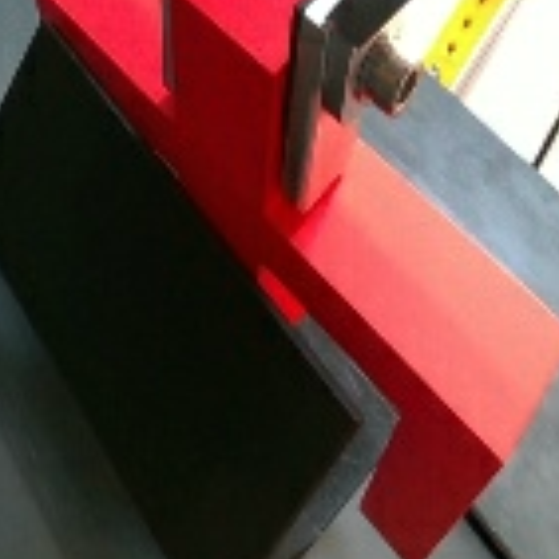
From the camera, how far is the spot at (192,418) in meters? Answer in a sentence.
From where the picture was taken, the spot at (192,418) is about 0.141 m away.
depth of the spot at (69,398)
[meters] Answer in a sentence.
From the viewpoint of this photo, the spot at (69,398) is 0.153 m away.
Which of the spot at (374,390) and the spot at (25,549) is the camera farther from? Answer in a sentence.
Of the spot at (374,390) and the spot at (25,549), the more remote from the camera is the spot at (374,390).
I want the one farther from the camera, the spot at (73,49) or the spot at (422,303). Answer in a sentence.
Comparing how far the spot at (73,49) and the spot at (422,303) are from the camera, the farther is the spot at (73,49).
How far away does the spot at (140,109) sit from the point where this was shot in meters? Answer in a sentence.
The camera's distance to the spot at (140,109) comes out to 0.158 m.
